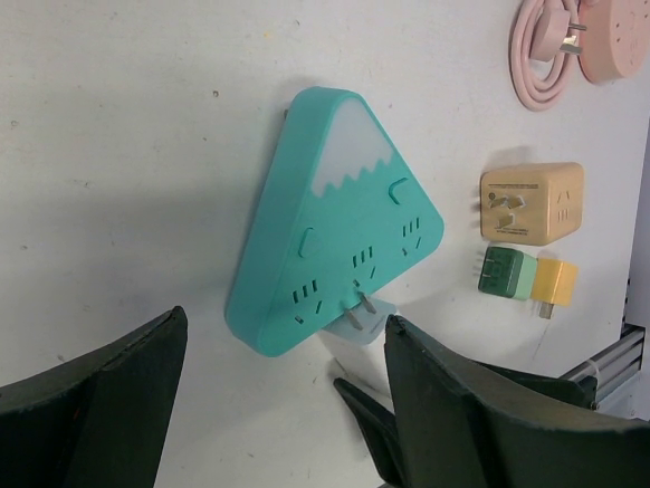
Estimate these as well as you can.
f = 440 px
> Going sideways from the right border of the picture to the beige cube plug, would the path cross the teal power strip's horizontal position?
no
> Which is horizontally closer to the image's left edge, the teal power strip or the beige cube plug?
the teal power strip
